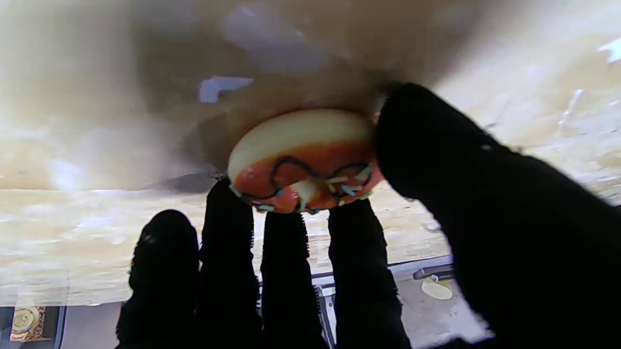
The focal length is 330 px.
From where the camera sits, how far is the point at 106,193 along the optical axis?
0.127 meters

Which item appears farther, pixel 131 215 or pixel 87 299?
pixel 87 299

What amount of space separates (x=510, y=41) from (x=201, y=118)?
0.078 meters

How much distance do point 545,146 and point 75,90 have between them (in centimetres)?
16.7

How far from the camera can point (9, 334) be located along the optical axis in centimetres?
54.0

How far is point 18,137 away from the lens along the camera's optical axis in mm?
85

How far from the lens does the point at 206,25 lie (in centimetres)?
6.0

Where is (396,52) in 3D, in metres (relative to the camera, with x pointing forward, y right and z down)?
(0.073, 0.019, -0.027)

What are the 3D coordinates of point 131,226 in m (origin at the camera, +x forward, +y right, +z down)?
(0.172, -0.094, 0.027)

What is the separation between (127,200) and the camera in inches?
5.38

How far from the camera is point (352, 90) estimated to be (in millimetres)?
85

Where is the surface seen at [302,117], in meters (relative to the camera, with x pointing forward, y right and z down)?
(0.082, -0.002, -0.014)

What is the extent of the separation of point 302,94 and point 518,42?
0.052m

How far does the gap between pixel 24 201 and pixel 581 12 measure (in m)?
0.182

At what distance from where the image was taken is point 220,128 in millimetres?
93

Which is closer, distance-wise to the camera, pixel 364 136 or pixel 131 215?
pixel 364 136

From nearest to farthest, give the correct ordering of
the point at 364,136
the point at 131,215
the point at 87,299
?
the point at 364,136 → the point at 131,215 → the point at 87,299

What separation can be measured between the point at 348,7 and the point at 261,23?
17 millimetres

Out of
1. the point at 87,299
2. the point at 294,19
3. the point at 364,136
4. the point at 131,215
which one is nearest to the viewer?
the point at 294,19

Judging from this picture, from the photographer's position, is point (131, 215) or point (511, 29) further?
point (131, 215)

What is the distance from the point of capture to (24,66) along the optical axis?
2.51 inches

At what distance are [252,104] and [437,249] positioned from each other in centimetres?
41.9

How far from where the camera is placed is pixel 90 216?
14.8 centimetres
